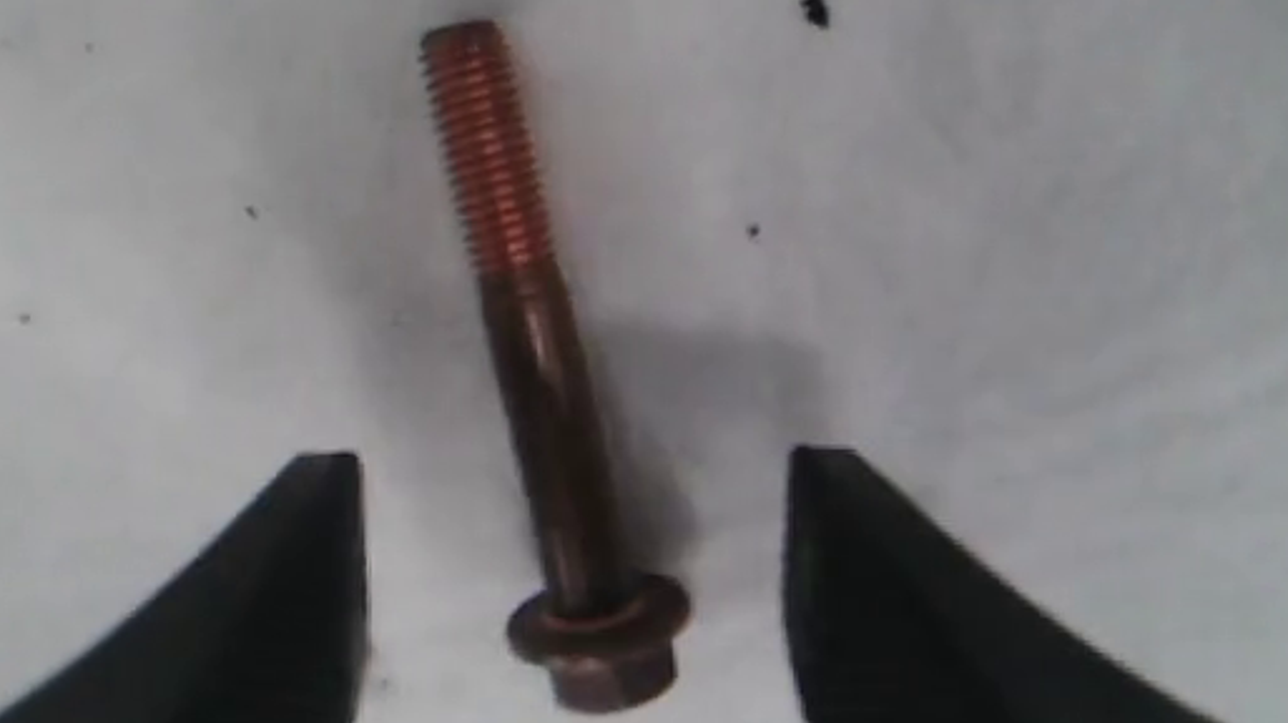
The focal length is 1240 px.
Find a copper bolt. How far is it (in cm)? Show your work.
Location: (538, 360)
Edge pixels: (427, 93), (627, 706)
Size in the image = sqrt((627 - 427)^2 + (706 - 93)^2) = 645 px
Actual size: about 7.2 cm
Distance from the camera = focal length * actual size / size in the image = 1240 * 7.2 / 645 = 13.8 cm
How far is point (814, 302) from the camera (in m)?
0.138
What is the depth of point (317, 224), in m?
0.146
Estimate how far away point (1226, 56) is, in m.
0.125
